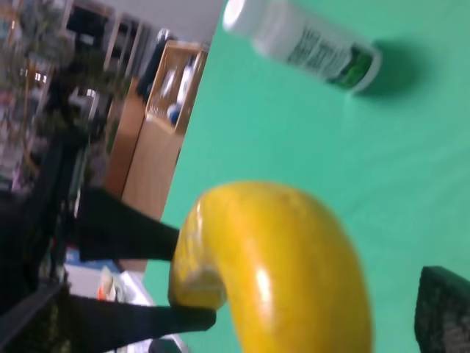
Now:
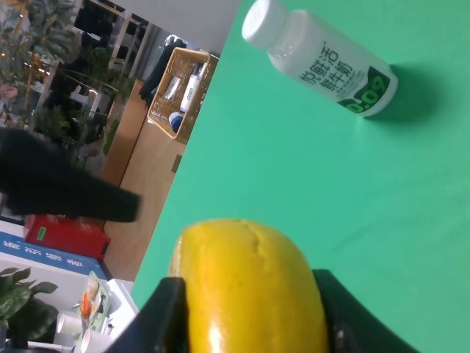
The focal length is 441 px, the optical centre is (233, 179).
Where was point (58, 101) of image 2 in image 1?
[57, 106]
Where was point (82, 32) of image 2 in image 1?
[75, 36]
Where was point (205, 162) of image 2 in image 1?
[204, 152]
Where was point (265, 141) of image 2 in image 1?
[260, 125]
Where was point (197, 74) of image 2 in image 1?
[191, 65]
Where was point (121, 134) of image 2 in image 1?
[122, 133]
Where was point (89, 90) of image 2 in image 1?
[86, 92]
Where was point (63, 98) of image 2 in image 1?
[62, 102]
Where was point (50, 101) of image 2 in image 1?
[49, 106]
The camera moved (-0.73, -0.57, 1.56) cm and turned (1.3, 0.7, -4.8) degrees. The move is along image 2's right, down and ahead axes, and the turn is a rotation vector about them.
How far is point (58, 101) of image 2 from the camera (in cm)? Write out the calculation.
In image 1: (57, 106)
Lens distortion: small
With the camera's turn undone = (57, 106) rotated by (-1.3, -0.7, 4.8) degrees = (58, 101)
Parallax in x = 58 - 58 = 0 px, too small to triangulate
Depth ≈ 370.1 cm
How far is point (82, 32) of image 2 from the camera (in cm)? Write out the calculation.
In image 1: (75, 36)
Lens distortion: small
With the camera's turn undone = (75, 36) rotated by (-1.3, -0.7, 4.8) degrees = (82, 34)
Parallax in y = 34 - 32 = 2 px, too small to triangulate
Depth ≈ 371.5 cm
